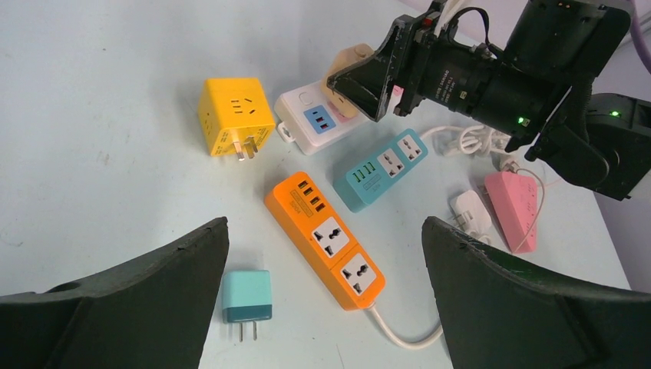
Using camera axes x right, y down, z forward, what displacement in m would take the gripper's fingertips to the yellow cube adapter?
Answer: (-0.087, -0.083, 0.171)
